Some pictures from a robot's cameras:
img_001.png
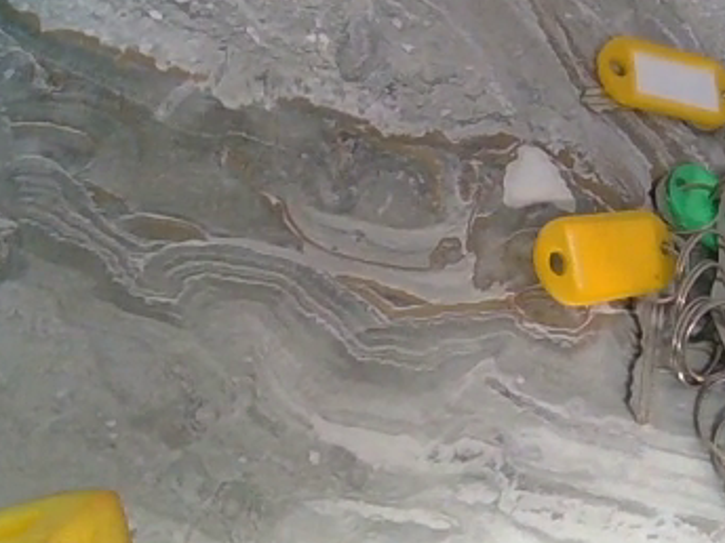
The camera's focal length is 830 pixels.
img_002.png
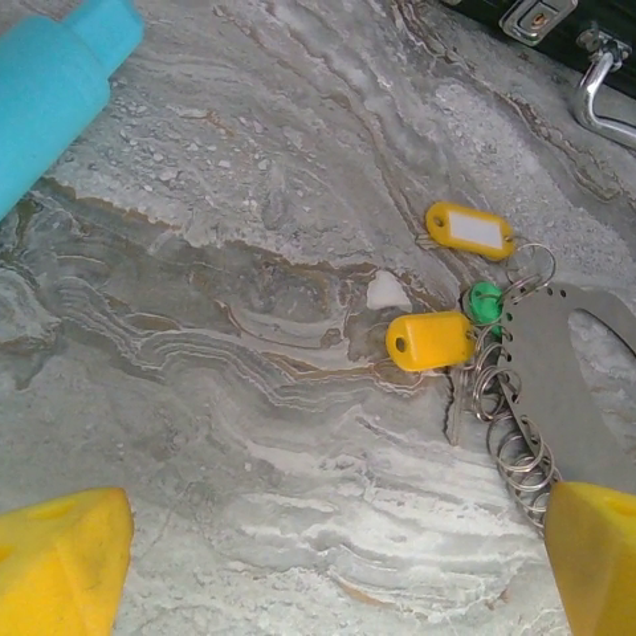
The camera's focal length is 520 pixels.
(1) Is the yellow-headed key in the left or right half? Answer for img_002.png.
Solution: Right
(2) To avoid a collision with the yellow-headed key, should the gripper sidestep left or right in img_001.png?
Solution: Left
